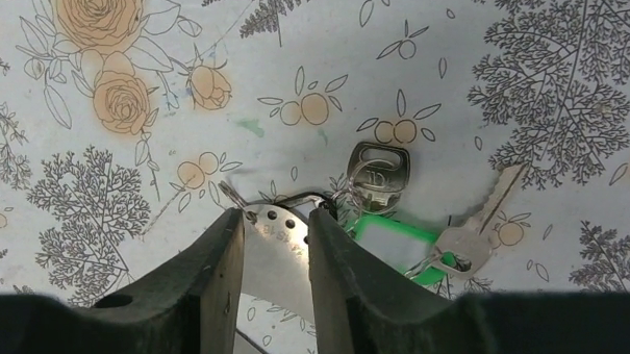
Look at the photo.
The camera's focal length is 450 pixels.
Measured sideways from the fingers, the position of the green-tagged key located at (394, 241) is 5 centimetres to the right.
